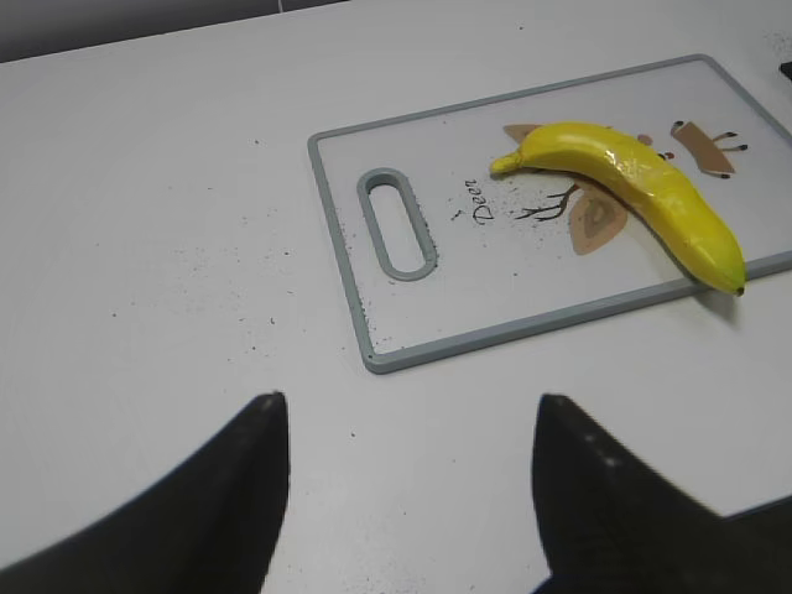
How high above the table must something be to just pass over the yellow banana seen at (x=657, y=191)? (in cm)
~3.8 centimeters

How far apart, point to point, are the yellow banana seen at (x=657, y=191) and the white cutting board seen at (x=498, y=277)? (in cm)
~11.9 centimeters

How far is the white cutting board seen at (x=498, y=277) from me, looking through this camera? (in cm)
~40.1 centimeters

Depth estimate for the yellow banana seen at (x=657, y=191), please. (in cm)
~40.2 centimeters

